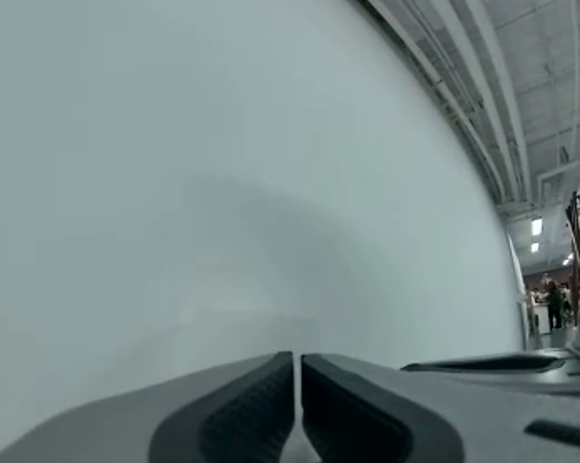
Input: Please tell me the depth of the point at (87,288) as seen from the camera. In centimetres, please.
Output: 15.5 cm.
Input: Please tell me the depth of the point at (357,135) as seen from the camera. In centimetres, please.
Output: 48.9 cm.
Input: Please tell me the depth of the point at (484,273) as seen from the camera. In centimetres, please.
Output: 111.0 cm.
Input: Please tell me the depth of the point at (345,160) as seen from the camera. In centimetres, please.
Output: 43.1 cm.
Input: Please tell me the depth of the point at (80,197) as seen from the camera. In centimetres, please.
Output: 16.6 cm.
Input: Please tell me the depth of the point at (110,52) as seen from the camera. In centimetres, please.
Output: 19.9 cm.
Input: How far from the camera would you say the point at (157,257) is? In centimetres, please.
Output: 19.6 cm.
